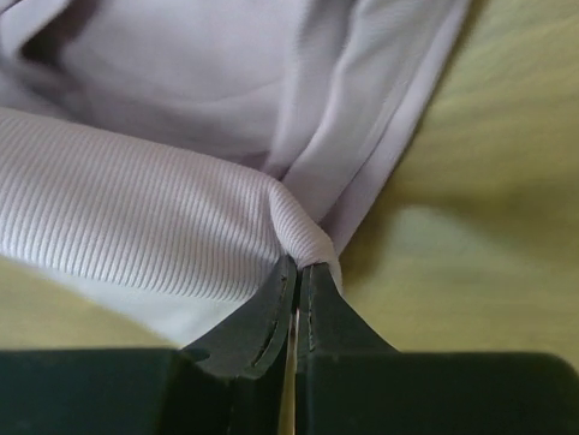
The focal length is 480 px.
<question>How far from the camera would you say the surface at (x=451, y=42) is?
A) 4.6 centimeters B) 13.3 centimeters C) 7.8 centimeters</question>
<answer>B) 13.3 centimeters</answer>
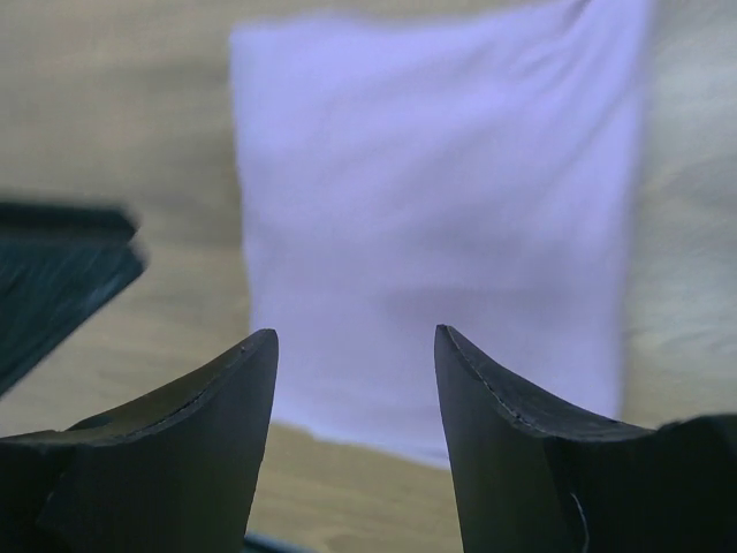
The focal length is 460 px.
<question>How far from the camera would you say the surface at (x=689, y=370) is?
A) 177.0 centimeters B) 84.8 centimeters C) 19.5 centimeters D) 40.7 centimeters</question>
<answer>C) 19.5 centimeters</answer>
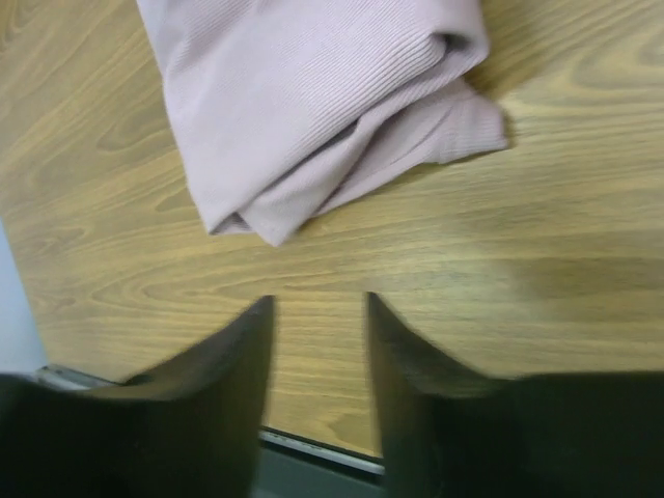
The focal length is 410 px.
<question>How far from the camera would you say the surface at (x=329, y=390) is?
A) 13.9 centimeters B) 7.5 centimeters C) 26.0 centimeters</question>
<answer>C) 26.0 centimeters</answer>
